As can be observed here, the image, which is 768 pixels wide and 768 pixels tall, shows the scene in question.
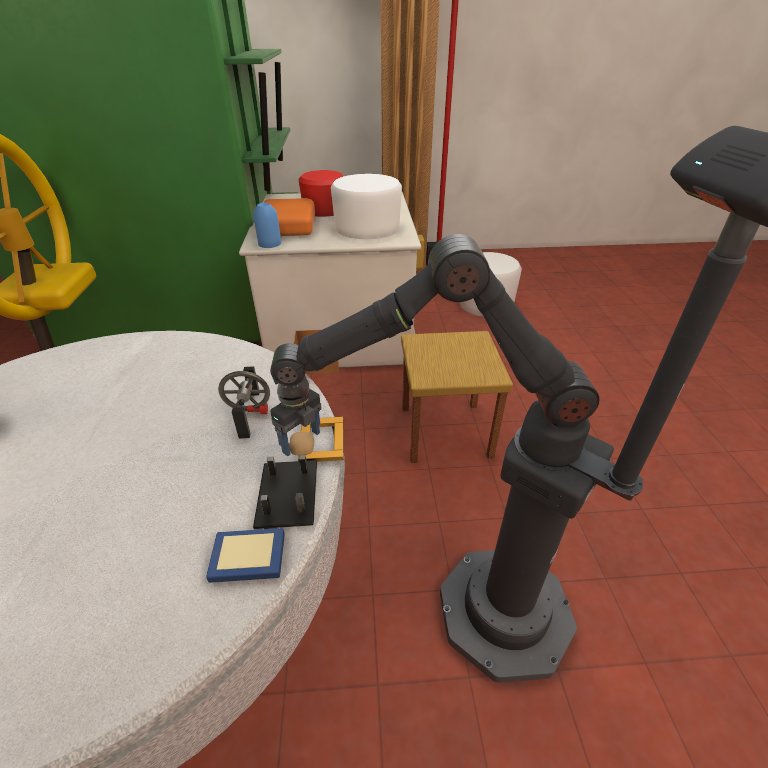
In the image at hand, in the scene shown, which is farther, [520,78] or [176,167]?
[520,78]

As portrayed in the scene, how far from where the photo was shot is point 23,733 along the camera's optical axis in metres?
0.773

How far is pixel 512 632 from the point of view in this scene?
1508 millimetres

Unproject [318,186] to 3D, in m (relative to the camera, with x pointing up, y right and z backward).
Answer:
(1.125, -0.373, -2.655)

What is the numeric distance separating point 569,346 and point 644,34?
8.055 ft

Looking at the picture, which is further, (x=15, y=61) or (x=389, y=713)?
(x=15, y=61)

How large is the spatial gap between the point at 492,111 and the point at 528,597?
3.599 m

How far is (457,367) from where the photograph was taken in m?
2.086

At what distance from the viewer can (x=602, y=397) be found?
2.656 m

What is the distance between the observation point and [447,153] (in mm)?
3555

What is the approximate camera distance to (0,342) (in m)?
3.140

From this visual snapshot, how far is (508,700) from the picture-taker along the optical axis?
1.480 metres

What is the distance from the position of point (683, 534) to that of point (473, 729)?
3.913 ft

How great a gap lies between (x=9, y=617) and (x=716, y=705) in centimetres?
194.7

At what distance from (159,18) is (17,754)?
2591 millimetres

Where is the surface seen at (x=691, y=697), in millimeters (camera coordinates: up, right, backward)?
(-998, 979, -1484)

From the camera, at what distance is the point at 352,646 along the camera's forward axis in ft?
5.279

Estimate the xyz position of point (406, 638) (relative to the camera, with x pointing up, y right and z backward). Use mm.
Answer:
(-889, 79, -1629)

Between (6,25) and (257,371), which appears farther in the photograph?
(6,25)

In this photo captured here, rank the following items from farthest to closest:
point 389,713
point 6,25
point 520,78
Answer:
point 520,78 > point 6,25 > point 389,713

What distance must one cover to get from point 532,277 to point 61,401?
3.443m

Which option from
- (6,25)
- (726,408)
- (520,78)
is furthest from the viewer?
(520,78)

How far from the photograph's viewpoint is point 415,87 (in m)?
3.035
